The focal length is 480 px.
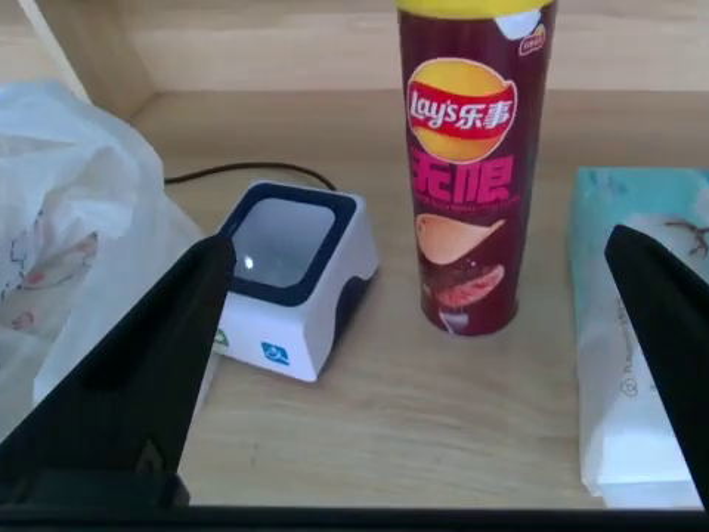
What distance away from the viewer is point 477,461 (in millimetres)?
262

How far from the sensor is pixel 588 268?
0.958ft

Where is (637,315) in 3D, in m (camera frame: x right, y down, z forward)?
(0.063, 0.011, 0.104)

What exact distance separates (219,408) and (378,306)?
125 mm

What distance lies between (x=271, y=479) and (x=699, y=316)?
243 millimetres

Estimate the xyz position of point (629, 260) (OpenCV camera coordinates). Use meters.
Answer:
(0.062, -0.001, 0.105)

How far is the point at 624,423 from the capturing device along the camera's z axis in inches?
7.99

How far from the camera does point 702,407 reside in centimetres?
8.3

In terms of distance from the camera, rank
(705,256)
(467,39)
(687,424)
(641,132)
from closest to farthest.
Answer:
(687,424) < (467,39) < (705,256) < (641,132)

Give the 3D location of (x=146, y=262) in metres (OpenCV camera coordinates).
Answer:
(-0.113, -0.002, 0.273)

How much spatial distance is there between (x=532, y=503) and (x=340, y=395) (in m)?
0.124

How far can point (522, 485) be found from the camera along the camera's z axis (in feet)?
0.819

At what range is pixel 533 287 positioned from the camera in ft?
1.129

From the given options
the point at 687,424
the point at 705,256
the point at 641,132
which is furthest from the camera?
the point at 641,132

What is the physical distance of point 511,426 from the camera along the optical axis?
0.895 feet

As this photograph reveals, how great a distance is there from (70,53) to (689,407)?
24.52 inches

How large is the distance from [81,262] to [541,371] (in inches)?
13.98

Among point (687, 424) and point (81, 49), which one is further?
point (81, 49)

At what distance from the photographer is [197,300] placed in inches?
3.92

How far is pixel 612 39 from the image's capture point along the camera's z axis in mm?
459

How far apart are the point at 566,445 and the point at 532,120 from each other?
0.176 metres

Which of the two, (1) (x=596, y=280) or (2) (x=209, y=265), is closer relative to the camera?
(2) (x=209, y=265)

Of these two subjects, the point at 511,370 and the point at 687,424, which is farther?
the point at 511,370
